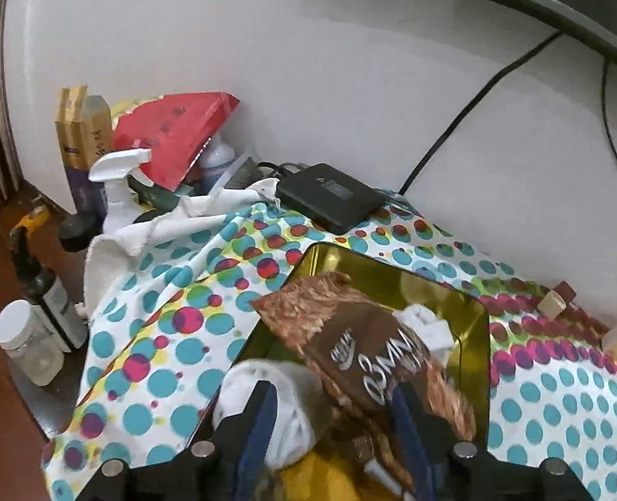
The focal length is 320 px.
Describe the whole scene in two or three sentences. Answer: A table with a colourful cloth stands against a pale wall, and a shiny gold container on it holds a brown packet and some white items. Bottles, a red packet and a flat black device sit towards the back and left. Dark gripper parts are visible along the bottom edge.
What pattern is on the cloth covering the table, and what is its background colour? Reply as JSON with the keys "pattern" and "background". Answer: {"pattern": "polka dots", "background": "white"}
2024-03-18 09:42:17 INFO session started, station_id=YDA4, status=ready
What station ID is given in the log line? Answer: The station ID is YDA4.
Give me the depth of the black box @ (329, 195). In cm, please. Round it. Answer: 37 cm
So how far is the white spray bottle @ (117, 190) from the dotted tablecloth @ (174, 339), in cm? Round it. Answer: 21 cm
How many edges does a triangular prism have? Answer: Nine edges
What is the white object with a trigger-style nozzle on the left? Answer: A spray bottle
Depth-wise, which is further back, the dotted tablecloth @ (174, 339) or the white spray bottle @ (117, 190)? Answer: The white spray bottle
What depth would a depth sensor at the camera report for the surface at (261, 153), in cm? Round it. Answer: 49 cm
